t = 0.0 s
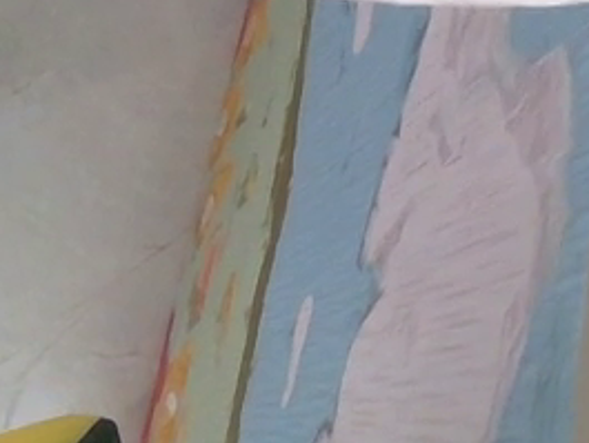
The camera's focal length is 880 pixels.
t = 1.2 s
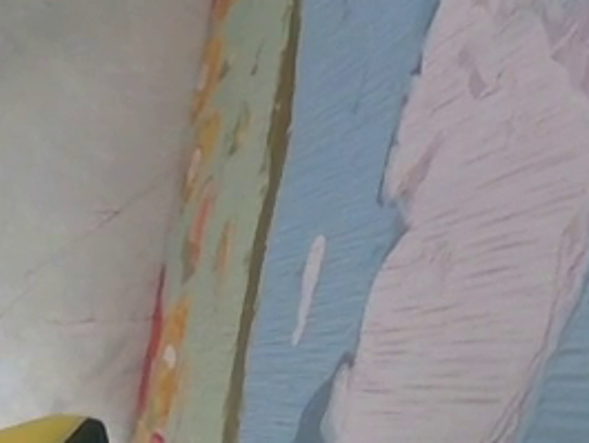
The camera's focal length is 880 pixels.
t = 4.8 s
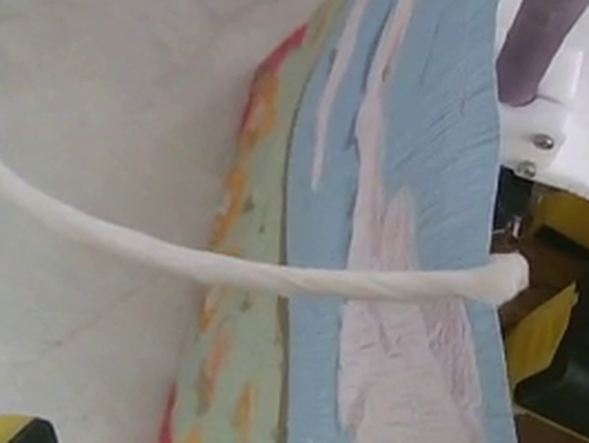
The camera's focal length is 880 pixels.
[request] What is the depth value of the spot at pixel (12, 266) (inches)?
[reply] 13.4 inches.
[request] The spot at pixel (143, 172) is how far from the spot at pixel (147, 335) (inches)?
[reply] 2.6 inches.
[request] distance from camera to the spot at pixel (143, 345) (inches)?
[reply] 13.9 inches.
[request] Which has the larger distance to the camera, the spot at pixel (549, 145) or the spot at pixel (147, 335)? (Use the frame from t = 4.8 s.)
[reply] The spot at pixel (147, 335).
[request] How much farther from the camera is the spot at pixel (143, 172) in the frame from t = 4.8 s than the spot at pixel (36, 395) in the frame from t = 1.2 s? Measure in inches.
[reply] 2.0 inches.
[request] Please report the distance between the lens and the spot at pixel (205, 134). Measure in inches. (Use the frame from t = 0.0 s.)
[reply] 14.0 inches.
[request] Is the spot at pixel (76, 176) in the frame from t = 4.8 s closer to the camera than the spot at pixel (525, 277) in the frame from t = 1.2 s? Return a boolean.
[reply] False
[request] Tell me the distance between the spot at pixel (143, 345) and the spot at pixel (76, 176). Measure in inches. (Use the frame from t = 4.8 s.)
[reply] 2.8 inches.
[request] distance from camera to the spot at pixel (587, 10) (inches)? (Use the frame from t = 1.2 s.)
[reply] 3.4 inches.
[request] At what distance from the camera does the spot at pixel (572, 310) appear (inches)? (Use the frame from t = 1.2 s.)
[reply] 3.5 inches.
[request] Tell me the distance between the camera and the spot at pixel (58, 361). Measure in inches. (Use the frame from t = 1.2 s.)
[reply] 12.5 inches.
